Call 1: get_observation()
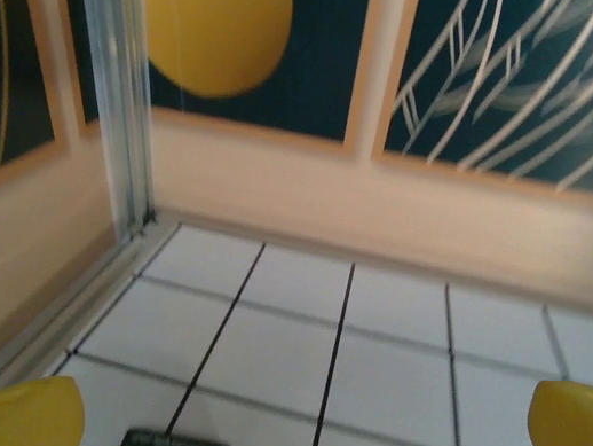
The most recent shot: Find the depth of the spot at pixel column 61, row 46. 404 millimeters
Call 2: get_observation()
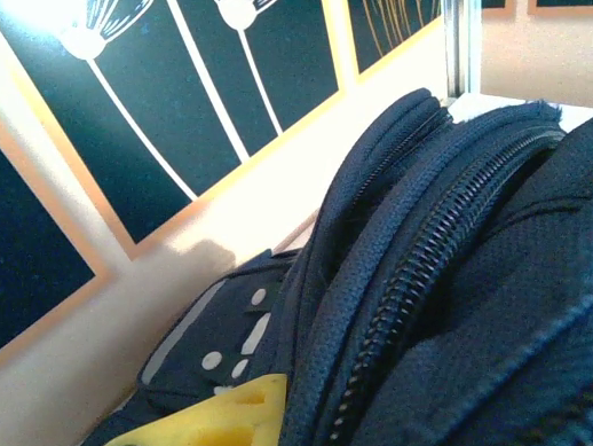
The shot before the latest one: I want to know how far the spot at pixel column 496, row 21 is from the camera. 391 millimeters
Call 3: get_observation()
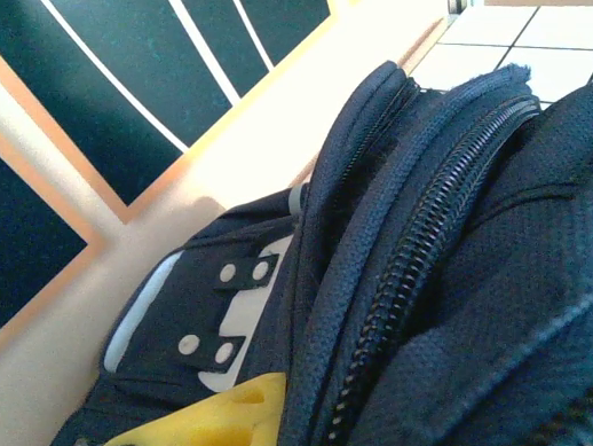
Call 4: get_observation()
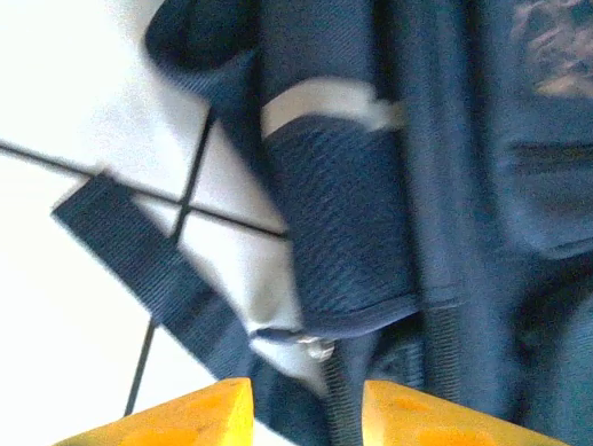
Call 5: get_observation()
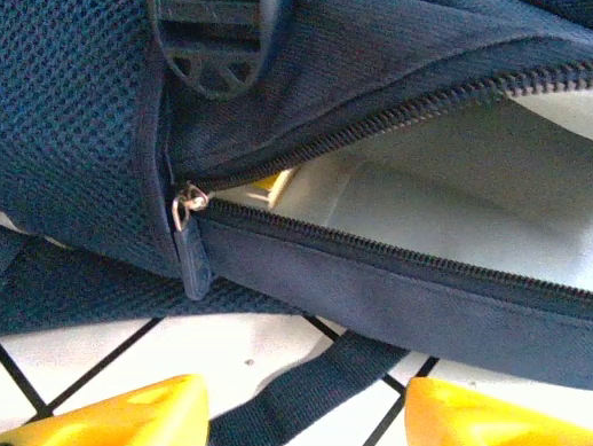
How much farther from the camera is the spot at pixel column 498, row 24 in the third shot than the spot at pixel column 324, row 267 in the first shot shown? 114 millimeters
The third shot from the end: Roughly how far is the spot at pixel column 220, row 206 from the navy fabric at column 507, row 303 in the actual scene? 407 millimeters
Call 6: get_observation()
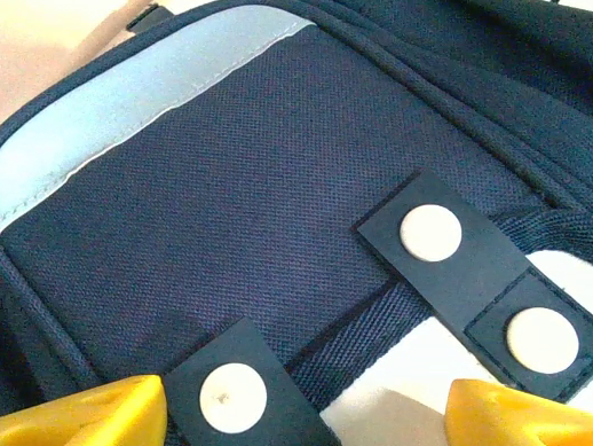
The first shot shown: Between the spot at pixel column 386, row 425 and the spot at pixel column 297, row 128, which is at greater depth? the spot at pixel column 297, row 128
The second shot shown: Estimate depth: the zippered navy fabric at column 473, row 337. 56 millimeters
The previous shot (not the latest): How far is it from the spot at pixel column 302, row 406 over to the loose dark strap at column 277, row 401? 10 millimeters
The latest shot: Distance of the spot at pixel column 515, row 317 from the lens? 99 millimeters
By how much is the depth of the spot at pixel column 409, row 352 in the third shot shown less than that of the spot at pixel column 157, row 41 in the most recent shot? 91 millimeters
